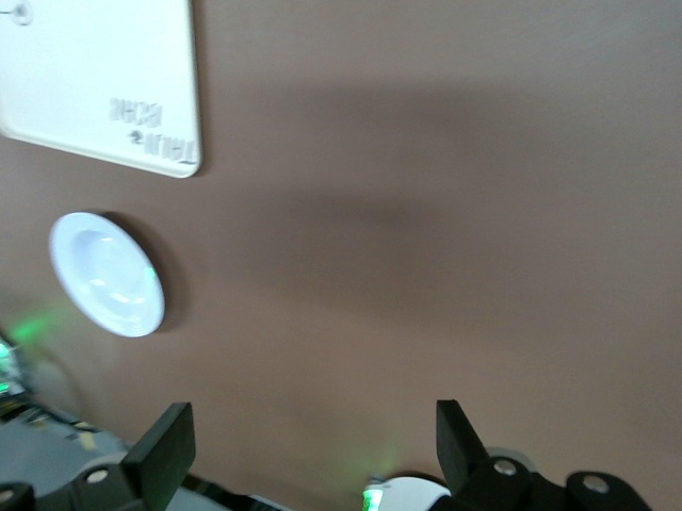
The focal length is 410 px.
(1) Compared with pixel x=396, y=317, is pixel x=656, y=42 farther from the camera?
Solution: No
(2) Compared with pixel x=94, y=391, is pixel x=496, y=118 farther from the camera?
Solution: No
(3) Compared with pixel x=275, y=414, is pixel x=126, y=87 farther from the camera?
Solution: No
(4) what is distance between pixel x=94, y=391 and pixel x=396, y=317
Solution: I get 75.9 cm.
(5) What's the camera's distance to pixel x=376, y=443?
Solution: It's 62.0 cm away.
(6) Estimate the distance that separates pixel x=376, y=443 and pixel x=656, y=42.
Solution: ~57.3 cm
(7) What is the true 3D distance from pixel x=126, y=87 to pixel x=275, y=414?
Solution: Looks like 53.0 cm.
